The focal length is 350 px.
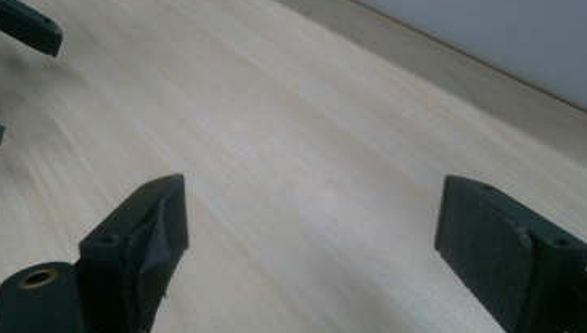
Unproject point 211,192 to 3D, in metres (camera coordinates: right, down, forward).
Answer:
(-0.043, 0.013, 0.180)

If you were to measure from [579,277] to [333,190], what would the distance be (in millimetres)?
114

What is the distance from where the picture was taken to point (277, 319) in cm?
14.9

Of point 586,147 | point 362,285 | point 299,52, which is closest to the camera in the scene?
point 362,285

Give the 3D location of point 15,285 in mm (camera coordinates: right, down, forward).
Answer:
(-48, 21, 58)

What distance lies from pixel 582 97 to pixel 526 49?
35mm

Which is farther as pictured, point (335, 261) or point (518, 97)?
point (518, 97)

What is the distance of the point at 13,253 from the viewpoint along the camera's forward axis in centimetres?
17.3

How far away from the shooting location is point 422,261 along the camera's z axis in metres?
0.156

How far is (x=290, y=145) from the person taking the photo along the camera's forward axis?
0.621 ft

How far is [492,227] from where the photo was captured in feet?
0.259

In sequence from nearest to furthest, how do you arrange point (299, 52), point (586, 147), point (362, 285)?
point (362, 285), point (586, 147), point (299, 52)

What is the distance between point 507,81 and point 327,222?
0.421 ft

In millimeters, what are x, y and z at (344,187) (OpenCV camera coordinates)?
(25, 10, 175)

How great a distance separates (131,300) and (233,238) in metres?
0.103

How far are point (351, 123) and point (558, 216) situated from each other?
0.104 m

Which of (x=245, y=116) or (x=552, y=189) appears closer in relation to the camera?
(x=552, y=189)

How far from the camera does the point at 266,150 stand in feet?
0.621

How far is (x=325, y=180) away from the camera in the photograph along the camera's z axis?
0.178m

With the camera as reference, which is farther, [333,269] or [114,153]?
[114,153]

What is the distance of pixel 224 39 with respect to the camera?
0.233 meters

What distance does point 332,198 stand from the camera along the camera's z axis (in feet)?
0.567
